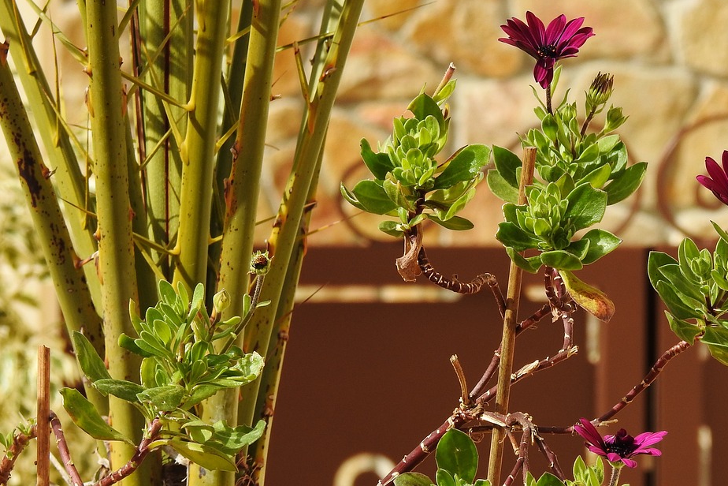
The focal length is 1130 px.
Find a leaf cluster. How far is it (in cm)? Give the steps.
Pixel: (175, 375)
Opposite edges: (62, 394), (264, 362)
Span in pixels = √((264 − 62)² + (394 − 362)²) = 205 px
Physical span ≈ 11.3 cm
Distance = focal length × physical span ÷ span in pixels = 1130 × 11.3 ÷ 205 = 62.3 cm
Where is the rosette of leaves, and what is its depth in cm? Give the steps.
Pixel: (565, 197)
Opposite edges: (573, 298), (589, 94)
Span in pixels = √((589 − 573)² + (298 − 94)²) = 205 px
Physical span ≈ 11.7 cm
Distance = focal length × physical span ÷ span in pixels = 1130 × 11.7 ÷ 205 = 64.5 cm
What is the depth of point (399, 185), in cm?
65.2
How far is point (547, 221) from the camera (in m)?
0.630
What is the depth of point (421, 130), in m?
0.657
